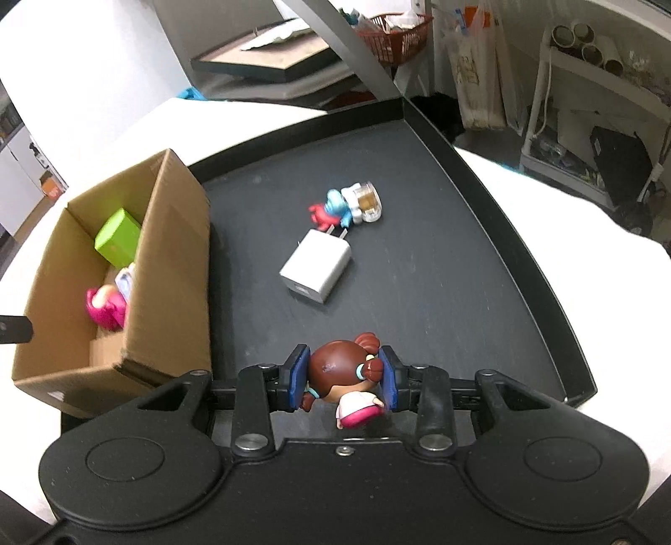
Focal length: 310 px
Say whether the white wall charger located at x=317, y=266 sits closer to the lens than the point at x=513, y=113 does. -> yes
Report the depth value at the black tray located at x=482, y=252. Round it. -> 0.24 metres
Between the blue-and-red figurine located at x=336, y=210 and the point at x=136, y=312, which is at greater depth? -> the blue-and-red figurine located at x=336, y=210
